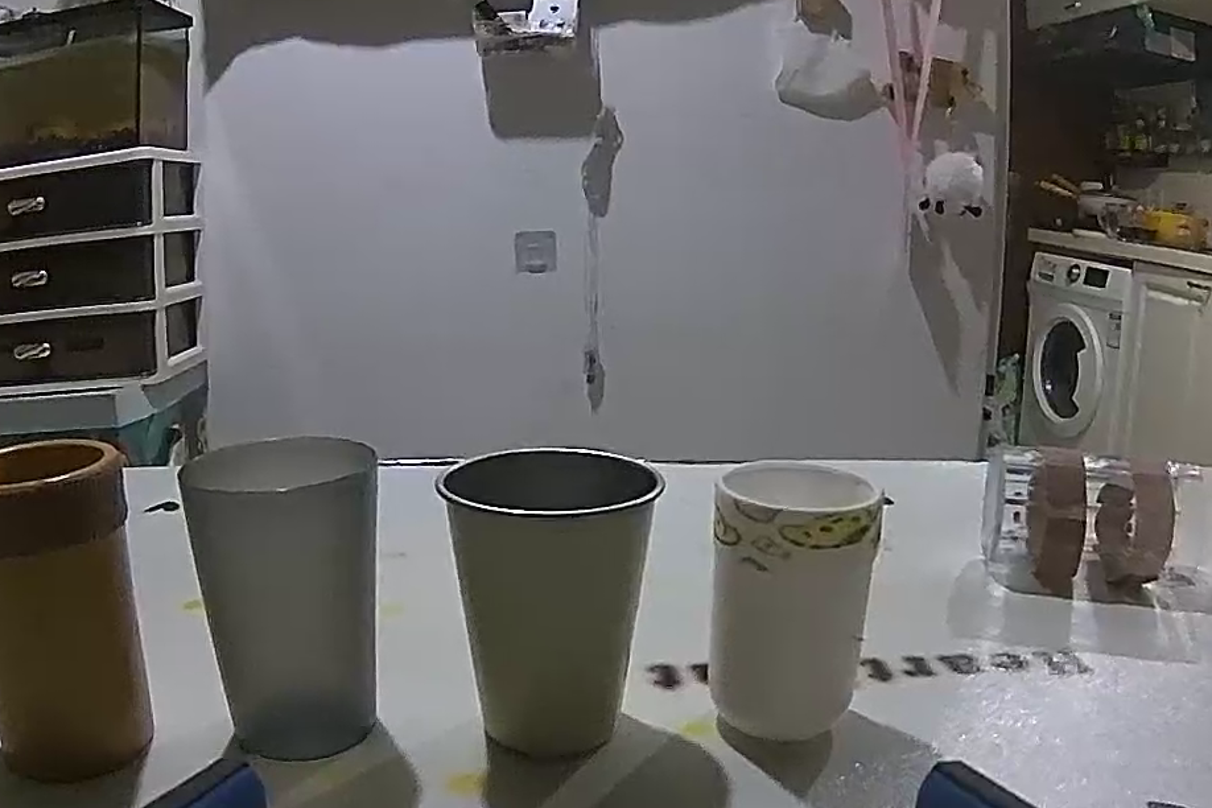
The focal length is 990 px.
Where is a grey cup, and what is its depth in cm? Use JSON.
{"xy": [552, 526], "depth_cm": 33.1}
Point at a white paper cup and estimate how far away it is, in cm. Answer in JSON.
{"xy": [794, 532], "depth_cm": 34.5}
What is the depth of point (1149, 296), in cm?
244.4
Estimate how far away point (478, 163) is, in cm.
124.7
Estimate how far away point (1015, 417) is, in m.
3.300
